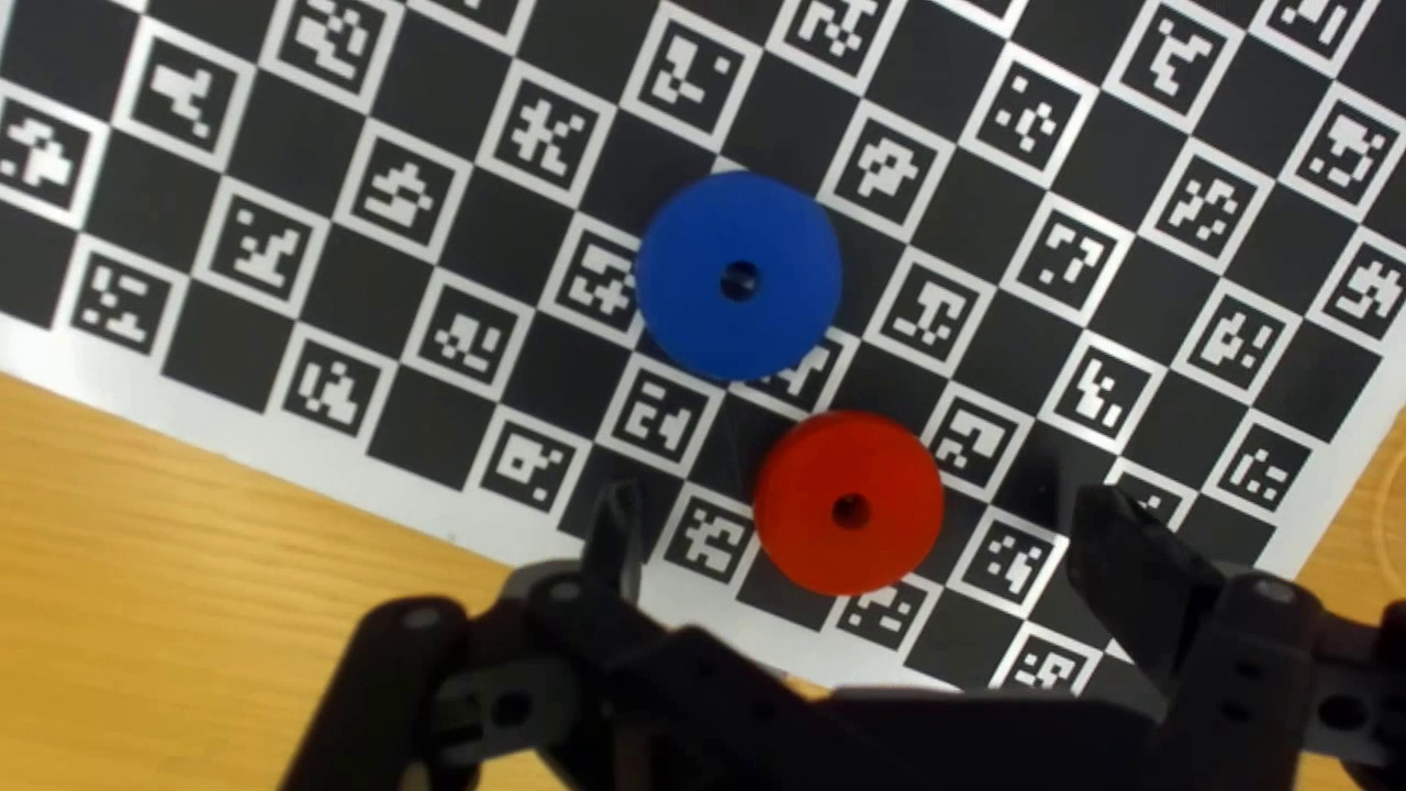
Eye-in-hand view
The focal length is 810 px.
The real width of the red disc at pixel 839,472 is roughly 36 millimetres.
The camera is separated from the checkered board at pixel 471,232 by 151 millimetres.
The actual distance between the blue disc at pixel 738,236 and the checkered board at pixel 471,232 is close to 50 millimetres.
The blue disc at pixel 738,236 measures 37 millimetres across.
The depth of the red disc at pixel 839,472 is 153 millimetres.
